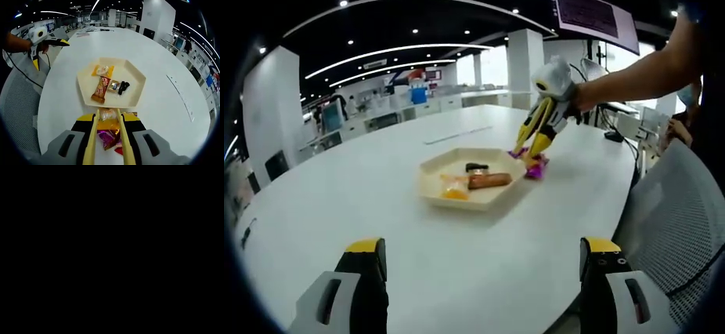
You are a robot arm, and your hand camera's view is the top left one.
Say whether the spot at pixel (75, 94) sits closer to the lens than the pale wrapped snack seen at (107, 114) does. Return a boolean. False
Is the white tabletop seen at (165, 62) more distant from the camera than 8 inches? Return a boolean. True
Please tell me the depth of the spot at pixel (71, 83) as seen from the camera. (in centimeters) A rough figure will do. 23 centimeters
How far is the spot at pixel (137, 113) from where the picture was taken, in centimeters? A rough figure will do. 18 centimeters
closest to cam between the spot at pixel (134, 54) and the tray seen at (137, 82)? The tray seen at (137, 82)
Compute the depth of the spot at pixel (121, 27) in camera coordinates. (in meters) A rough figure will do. 4.84 meters
